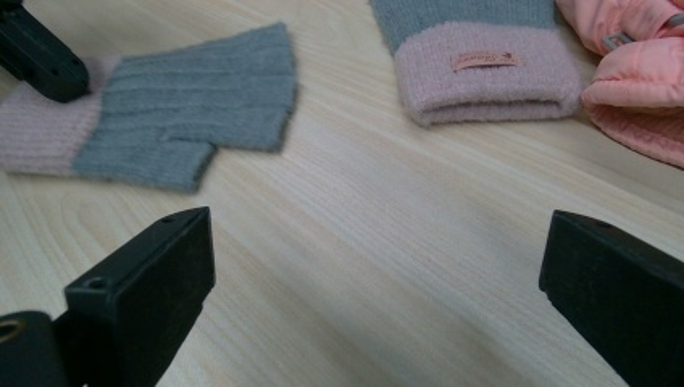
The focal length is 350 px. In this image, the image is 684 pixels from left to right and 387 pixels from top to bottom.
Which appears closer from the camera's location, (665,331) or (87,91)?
(665,331)

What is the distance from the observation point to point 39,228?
163mm

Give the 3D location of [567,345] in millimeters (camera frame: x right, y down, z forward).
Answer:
(75, 51, 116)

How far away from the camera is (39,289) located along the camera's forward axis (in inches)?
5.77

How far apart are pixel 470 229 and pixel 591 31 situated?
12.1 cm

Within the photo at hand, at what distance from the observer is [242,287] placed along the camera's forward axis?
0.14m

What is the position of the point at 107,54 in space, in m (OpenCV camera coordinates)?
(-0.156, -0.093, 0.231)

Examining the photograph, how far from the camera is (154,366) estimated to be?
2.53 inches

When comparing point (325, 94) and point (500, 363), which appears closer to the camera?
point (500, 363)

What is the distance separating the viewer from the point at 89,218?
16.3cm

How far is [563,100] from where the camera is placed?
15.6 cm

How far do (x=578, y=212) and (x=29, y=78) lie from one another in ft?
0.88

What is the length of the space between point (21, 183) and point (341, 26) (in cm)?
19.7

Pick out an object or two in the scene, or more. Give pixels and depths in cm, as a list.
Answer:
- table (387, 242): 14.2 cm

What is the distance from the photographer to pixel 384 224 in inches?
5.76

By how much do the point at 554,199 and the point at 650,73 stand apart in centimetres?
5.7

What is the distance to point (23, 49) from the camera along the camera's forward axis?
0.567 ft
